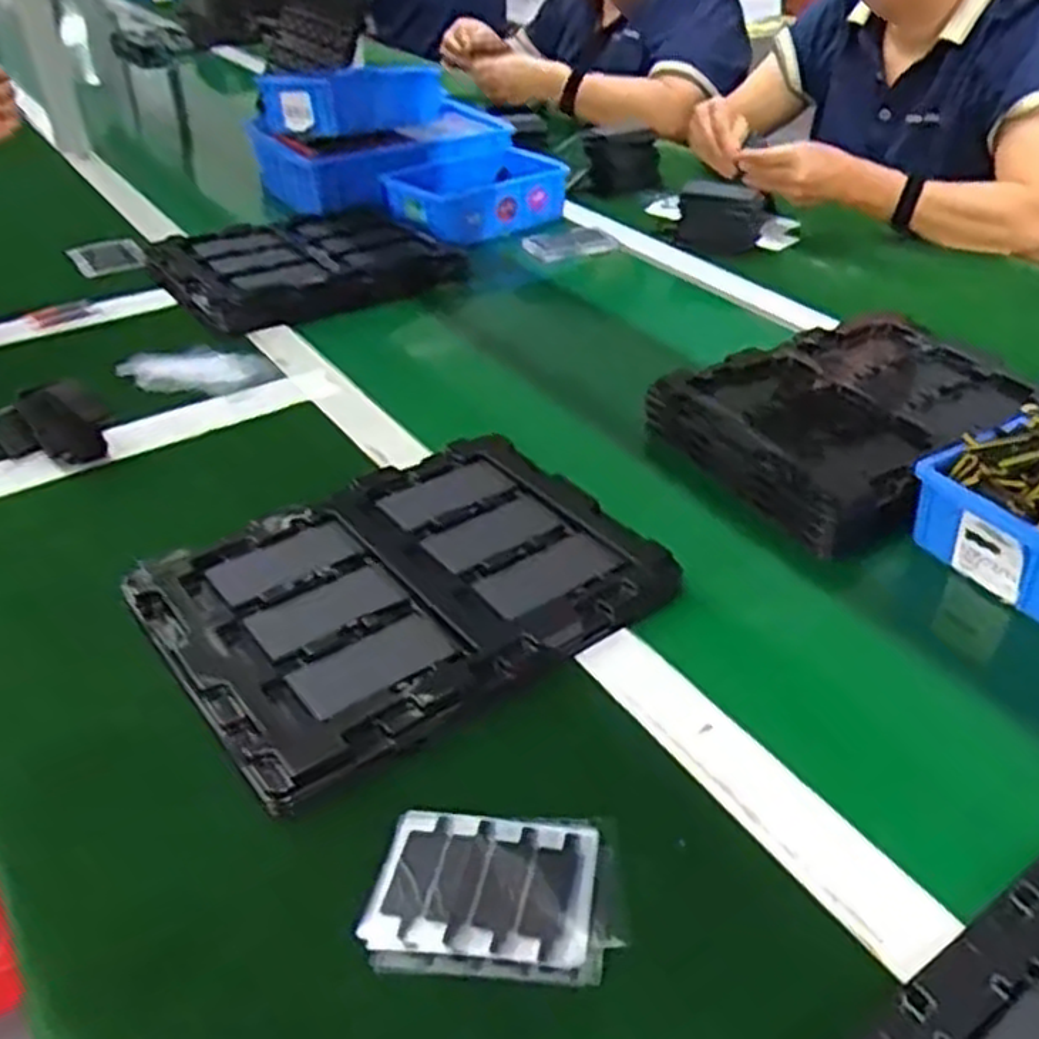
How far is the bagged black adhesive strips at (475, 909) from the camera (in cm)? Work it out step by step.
Edge pixels: (357, 923), (628, 938)
Physical size ≈ 12.7 cm
Apparent size = √((628 - 357)² + (938 - 923)²) = 271 px
Focal length ≈ 960 px
Depth = focal length · physical size / apparent size = 960 · 12.7 / 271 = 45.0 cm
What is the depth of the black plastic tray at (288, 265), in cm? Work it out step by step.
Edge pixels: (168, 293), (455, 249)
Physical size ≈ 31.2 cm
Apparent size = √((455 - 168)² + (293 - 249)²) = 290 px
Depth = focal length · physical size / apparent size = 960 · 31.2 / 290 = 103.3 cm
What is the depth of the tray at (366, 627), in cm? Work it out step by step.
Edge pixels: (193, 705), (594, 500)
Physical size ≈ 28.7 cm
Apparent size = √((594 - 193)² + (705 - 500)²) = 450 px
Depth = focal length · physical size / apparent size = 960 · 28.7 / 450 = 61.2 cm
